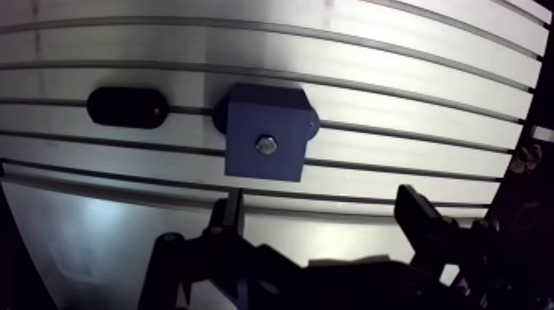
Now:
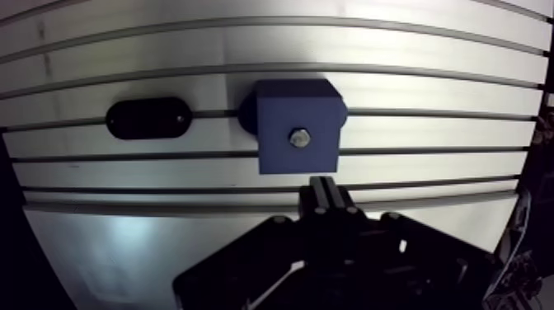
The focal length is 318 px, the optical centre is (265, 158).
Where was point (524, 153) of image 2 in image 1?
[497, 184]
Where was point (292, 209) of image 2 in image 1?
[256, 211]
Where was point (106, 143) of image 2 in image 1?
[85, 126]
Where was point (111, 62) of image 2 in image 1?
[98, 48]
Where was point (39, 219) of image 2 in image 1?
[15, 192]
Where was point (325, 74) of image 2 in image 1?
[302, 85]
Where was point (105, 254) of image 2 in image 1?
[74, 232]
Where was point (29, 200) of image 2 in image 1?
[7, 172]
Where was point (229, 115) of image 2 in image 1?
[204, 113]
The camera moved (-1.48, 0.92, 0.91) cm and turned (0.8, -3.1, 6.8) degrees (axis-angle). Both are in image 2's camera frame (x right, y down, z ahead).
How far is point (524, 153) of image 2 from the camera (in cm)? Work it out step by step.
Same point in image 1: (497, 184)
Lens distortion: too large to triangulate
Depth by eye ≈ 36.8 cm
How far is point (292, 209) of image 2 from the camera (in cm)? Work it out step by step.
Same point in image 1: (256, 211)
Lens distortion: small
Without the rotation = (256, 211) rotated by (-0.8, 3.1, -6.8) degrees = (280, 215)
Parallax in x = 280 - 292 = -12 px
Pixels from centre = 280 - 265 = 15 px
Depth = (focal length × move right - pixels from centre × move ahead) / parallax = (318 × (-1.48) - 15 × 0.91) / (-12) = (-470.64 - 13.65) / (-12) = -484.29 / (-12) = 40.4 cm
